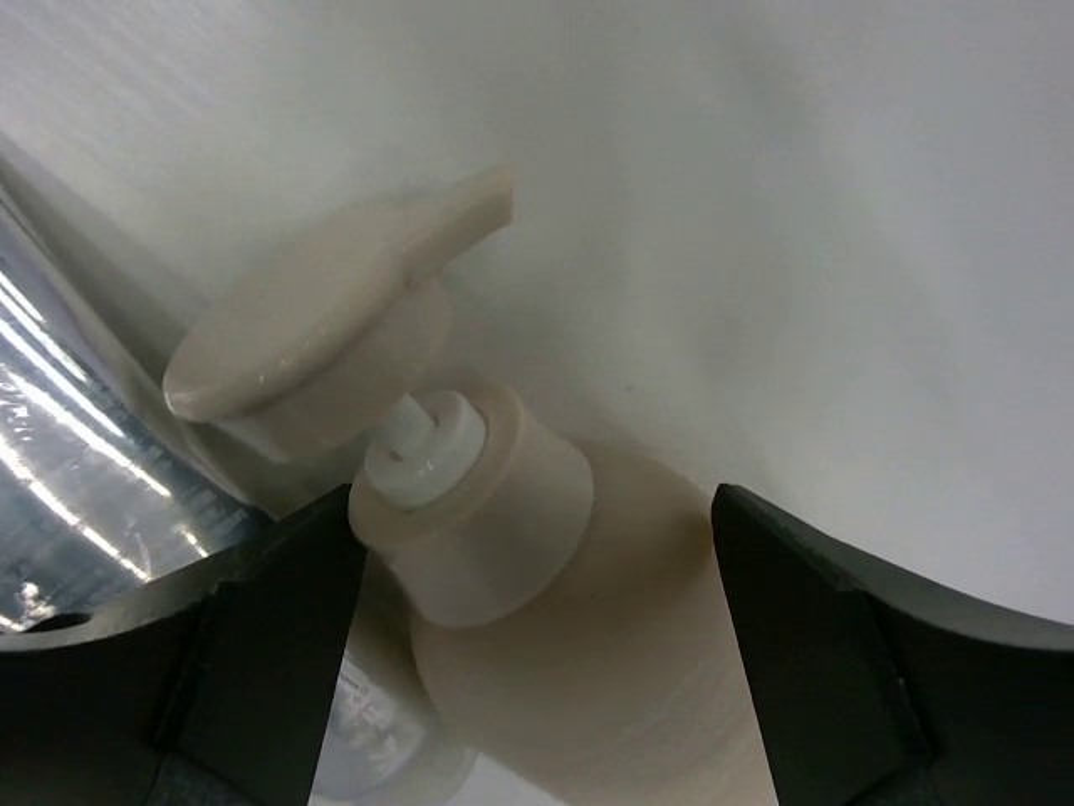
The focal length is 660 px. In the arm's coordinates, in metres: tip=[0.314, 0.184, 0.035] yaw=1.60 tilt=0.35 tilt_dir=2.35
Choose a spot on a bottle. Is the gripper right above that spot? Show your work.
Bottle: at (549, 558)
Where the gripper would land: (535, 495)
Offset right in the picture ≈ -0.003 m
Offset up in the picture ≈ 0.008 m (measured in the arm's xy plane; from this camera angle, the point appears below the landing spot)
Picture right, in the arm's axes = (cos(yaw), sin(yaw)) = (cos(1.60), sin(1.60)) = (-0.029, 1.000)
Picture up, in the arm's axes = (-sin(yaw), cos(yaw)) = (-1.000, -0.029)
Move = offset right · picture right + offset up · picture up = -0.003 · (-0.029, 1.000) + 0.008 · (-1.000, -0.029) = (-0.008, -0.003) m
Goal = tip + move = (0.314, 0.184) + (-0.008, -0.003) = (0.306, 0.181) m
Distance to move = √((-0.008)² + (-0.003)²) = 0.009 m
Lined up (within 0.02 m)? 0.009 < 0.02, so yes
